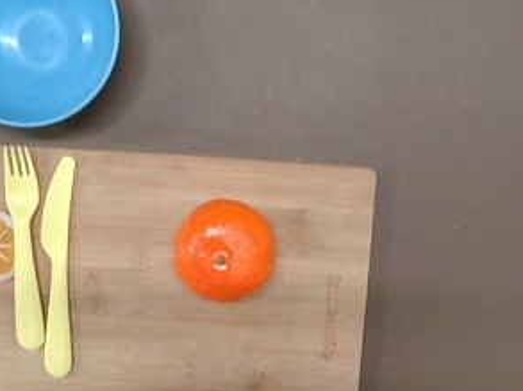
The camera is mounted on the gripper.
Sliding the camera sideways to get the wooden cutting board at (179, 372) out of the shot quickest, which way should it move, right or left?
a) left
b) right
b)

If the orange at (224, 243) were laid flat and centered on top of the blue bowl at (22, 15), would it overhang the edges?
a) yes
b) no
b)

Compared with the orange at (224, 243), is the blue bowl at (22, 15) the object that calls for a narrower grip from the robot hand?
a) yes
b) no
b)

